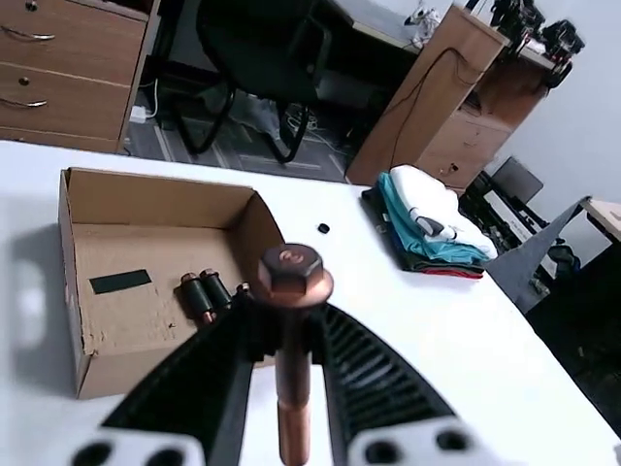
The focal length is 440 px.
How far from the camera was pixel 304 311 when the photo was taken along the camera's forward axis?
11.4cm

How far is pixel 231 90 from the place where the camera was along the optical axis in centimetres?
187.8

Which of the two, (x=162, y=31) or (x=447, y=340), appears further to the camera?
(x=162, y=31)

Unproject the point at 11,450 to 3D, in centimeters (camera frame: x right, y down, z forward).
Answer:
(-19.2, 14.0, 27.9)

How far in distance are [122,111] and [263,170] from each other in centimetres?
99.8

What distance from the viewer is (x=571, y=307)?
1810 mm

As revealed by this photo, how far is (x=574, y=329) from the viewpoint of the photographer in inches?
72.20

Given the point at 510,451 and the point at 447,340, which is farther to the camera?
the point at 447,340

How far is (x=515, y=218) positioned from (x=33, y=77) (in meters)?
3.13

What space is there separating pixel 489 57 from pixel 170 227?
1770mm

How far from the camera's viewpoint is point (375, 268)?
60.6 cm

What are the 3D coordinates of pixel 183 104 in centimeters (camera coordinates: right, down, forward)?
(-67.6, -68.2, 234.7)

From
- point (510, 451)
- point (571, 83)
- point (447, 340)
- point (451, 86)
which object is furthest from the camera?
point (571, 83)

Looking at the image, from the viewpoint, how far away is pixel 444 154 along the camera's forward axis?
2.24 meters

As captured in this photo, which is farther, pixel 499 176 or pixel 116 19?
pixel 499 176

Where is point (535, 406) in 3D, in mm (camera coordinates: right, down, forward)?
(277, 214, 542)

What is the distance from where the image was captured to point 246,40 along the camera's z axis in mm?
2210

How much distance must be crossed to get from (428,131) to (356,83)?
98.4cm

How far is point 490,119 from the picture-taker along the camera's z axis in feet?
7.18

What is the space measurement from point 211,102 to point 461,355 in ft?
7.32

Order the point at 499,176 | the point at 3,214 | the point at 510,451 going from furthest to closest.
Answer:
the point at 499,176, the point at 510,451, the point at 3,214

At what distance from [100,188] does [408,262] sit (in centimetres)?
40.8

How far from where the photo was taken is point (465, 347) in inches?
22.30
